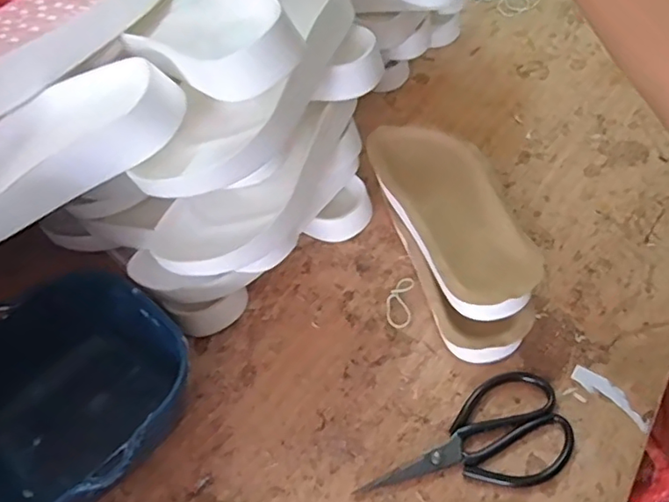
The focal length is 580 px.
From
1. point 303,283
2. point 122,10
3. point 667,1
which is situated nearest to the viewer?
point 667,1

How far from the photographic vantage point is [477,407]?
469 mm

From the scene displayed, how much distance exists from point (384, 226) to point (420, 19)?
237 millimetres

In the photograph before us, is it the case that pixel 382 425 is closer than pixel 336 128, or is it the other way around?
pixel 382 425

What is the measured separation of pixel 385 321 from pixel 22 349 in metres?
0.309

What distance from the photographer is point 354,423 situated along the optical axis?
485mm

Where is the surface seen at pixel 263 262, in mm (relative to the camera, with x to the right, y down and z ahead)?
(-56, 10, 512)

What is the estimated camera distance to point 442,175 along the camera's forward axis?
56.6 cm

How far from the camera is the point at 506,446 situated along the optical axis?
441mm

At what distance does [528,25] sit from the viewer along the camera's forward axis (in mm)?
773

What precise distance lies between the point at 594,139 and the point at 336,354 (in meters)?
0.385

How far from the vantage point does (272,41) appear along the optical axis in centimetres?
39.7

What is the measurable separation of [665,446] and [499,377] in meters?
0.617

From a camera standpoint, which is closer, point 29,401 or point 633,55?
point 633,55

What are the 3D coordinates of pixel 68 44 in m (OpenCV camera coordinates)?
(-0.186, -0.148, 0.461)

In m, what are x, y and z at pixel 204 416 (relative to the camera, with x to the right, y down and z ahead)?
(-0.106, 0.141, 0.519)

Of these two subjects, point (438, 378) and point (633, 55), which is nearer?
point (633, 55)

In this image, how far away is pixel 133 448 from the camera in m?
0.431

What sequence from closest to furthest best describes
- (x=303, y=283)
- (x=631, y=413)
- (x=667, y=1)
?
(x=667, y=1), (x=631, y=413), (x=303, y=283)

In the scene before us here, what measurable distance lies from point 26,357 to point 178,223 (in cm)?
18.0

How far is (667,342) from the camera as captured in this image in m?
0.466

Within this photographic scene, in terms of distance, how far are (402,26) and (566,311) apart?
1.165 ft

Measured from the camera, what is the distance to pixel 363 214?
0.613 meters
